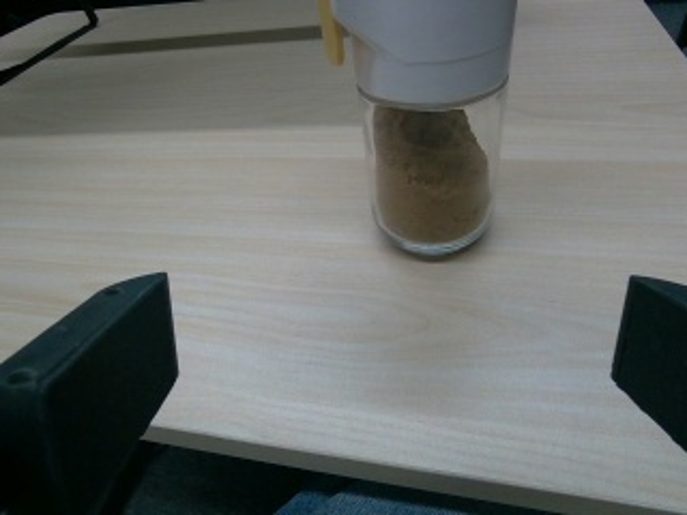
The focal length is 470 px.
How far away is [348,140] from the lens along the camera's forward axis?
0.994ft

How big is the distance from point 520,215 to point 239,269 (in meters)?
0.138

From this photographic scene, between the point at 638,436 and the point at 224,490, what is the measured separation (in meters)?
0.138

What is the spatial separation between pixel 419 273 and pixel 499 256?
1.44 inches

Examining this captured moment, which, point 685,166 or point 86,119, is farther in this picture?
point 86,119

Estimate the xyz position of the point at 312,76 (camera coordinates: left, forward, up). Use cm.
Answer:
(2.6, 39.3, 15.3)

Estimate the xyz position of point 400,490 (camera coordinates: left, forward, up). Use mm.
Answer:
(-19, 152, -76)

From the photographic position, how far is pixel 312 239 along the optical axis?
0.234m

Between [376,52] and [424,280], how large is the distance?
9.5 centimetres

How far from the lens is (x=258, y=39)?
48.4 cm

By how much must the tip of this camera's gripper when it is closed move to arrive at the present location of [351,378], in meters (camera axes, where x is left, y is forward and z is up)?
(0.007, 0.060, -0.038)

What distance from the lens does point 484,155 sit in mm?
182

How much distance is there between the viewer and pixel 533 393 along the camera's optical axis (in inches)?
6.18

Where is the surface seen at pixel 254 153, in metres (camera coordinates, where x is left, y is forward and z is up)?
(0.058, 0.307, 0.068)

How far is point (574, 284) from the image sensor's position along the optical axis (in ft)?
0.622

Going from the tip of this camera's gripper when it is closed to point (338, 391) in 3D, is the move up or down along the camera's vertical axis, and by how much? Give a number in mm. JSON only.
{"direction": "down", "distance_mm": 42}

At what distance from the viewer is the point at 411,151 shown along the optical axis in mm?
178

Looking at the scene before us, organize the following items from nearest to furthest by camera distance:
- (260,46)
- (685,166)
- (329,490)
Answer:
(329,490) → (685,166) → (260,46)

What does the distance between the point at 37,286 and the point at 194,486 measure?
14.0 centimetres

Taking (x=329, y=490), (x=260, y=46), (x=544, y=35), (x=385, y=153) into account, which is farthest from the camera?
(x=260, y=46)

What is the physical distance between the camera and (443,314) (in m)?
0.188

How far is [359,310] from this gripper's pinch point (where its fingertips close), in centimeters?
8.5

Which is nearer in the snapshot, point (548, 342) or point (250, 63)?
point (548, 342)

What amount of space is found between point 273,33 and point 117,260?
35.0 centimetres

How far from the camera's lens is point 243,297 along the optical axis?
0.692ft

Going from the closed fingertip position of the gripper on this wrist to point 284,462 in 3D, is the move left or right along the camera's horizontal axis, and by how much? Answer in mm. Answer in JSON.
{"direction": "left", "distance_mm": 30}

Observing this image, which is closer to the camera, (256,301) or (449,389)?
(449,389)
